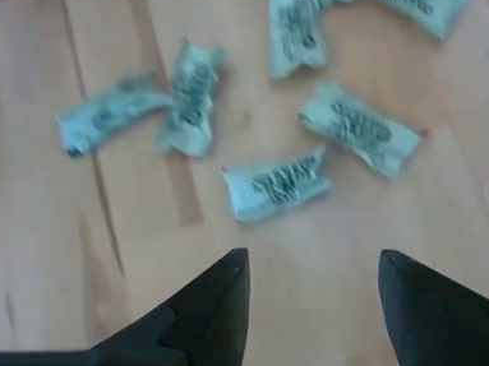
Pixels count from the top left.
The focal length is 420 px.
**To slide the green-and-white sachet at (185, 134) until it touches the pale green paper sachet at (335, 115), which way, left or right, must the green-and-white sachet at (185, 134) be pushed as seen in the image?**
right

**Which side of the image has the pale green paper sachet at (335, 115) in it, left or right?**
right

